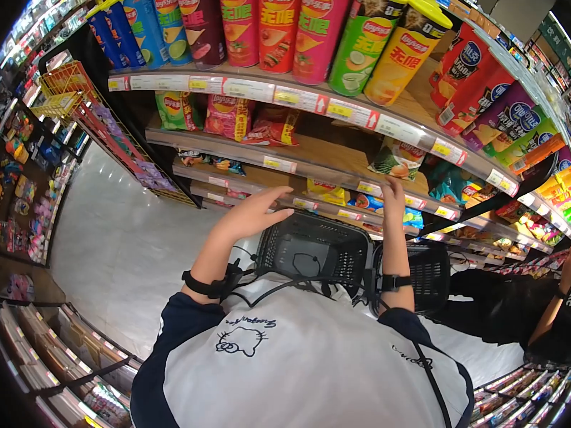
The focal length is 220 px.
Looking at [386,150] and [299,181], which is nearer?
[386,150]

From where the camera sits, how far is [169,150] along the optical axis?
0.76 meters

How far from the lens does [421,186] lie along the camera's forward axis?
603 mm

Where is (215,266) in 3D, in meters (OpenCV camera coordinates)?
(-0.112, 0.084, 0.331)

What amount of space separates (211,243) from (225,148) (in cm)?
40.6

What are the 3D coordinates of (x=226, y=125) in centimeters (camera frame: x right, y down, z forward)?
(-16.2, -23.6, 54.2)

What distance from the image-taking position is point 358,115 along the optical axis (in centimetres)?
35.1

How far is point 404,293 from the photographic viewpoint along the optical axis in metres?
0.37

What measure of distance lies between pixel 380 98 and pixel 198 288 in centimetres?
44.9

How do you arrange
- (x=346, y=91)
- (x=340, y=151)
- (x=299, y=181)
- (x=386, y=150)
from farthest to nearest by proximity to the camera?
(x=299, y=181)
(x=340, y=151)
(x=386, y=150)
(x=346, y=91)

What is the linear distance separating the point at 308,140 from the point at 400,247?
1.241 ft

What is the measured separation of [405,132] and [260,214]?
0.31m

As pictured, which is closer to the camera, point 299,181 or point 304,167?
point 304,167

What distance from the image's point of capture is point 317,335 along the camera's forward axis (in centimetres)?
22.6

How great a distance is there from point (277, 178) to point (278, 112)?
0.35m

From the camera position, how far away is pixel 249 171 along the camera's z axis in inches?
34.04

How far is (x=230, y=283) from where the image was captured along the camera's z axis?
15.36 inches

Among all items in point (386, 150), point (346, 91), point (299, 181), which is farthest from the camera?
point (299, 181)

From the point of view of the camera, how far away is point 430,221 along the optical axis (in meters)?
0.86

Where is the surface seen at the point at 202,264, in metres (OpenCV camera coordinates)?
(-0.134, 0.081, 0.330)

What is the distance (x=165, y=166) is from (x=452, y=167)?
1.07 meters

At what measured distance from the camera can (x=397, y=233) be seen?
40.8 centimetres

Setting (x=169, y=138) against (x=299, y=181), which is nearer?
(x=169, y=138)
